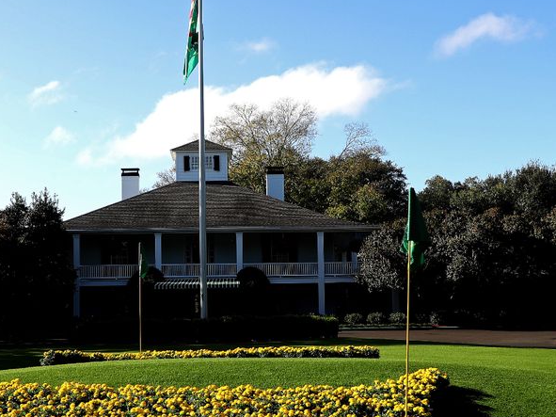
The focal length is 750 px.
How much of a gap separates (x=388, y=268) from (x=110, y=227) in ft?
47.4

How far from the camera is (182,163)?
4702cm

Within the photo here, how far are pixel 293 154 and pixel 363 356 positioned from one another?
1981 inches

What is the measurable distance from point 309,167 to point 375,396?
5477 cm

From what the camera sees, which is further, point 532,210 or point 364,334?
point 532,210

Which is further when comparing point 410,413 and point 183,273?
point 183,273

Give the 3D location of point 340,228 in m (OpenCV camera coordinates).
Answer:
(3.22, 1.06, 39.49)

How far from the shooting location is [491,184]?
67.1m

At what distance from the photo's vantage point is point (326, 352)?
17.1 metres

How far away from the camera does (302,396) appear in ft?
37.1

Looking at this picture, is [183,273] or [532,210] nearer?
[183,273]

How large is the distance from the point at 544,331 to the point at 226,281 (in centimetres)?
1589

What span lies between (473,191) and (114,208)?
30.7 meters

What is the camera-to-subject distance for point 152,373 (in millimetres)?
13302

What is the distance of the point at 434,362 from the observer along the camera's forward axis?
49.0ft

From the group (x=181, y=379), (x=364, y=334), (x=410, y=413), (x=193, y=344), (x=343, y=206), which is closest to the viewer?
(x=410, y=413)

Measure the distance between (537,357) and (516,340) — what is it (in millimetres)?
11190

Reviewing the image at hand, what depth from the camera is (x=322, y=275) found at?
1545 inches

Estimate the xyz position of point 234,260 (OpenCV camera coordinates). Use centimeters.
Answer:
(-239, 284, 4066)

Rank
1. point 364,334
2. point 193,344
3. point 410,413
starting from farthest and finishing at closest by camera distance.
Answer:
point 364,334, point 193,344, point 410,413

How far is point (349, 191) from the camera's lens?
194 feet

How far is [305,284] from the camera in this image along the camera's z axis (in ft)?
138

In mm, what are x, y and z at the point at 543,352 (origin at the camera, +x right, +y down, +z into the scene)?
(7781, 4252, 22316)
